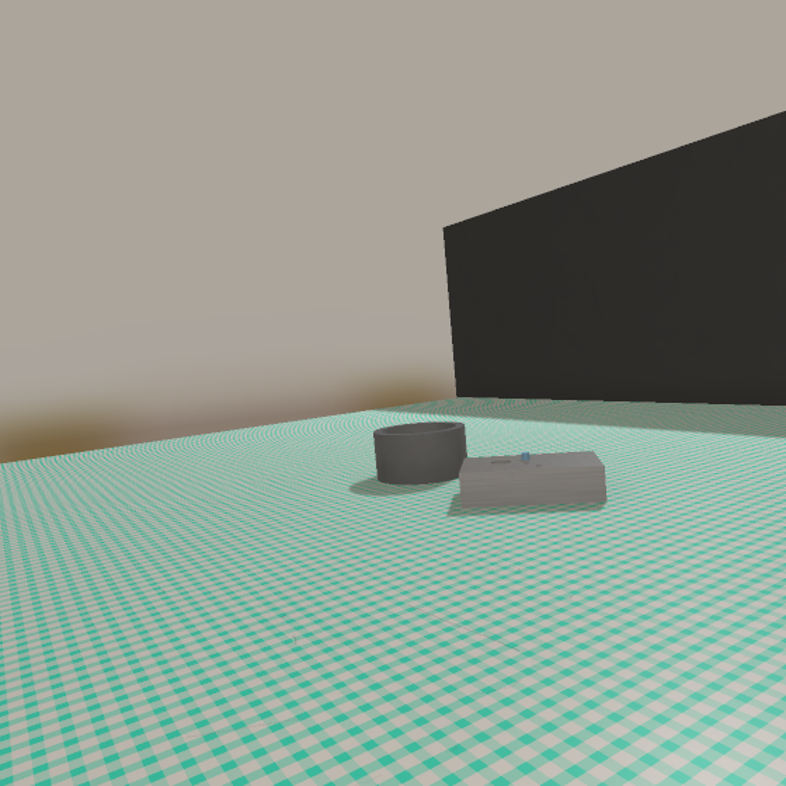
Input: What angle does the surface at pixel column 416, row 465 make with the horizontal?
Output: 90°.
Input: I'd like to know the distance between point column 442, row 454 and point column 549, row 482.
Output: 138 millimetres.
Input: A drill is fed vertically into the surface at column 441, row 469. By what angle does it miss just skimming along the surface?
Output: 0°.
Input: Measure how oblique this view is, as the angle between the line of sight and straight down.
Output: 86°.
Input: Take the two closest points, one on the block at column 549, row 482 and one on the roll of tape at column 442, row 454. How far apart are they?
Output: 43 millimetres.
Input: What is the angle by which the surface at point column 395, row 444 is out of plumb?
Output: 0°.
